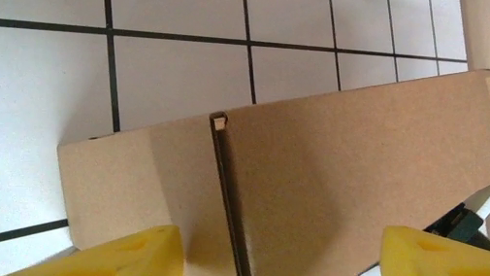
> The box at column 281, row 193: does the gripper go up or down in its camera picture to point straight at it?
Up
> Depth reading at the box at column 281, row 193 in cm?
7.6 centimeters
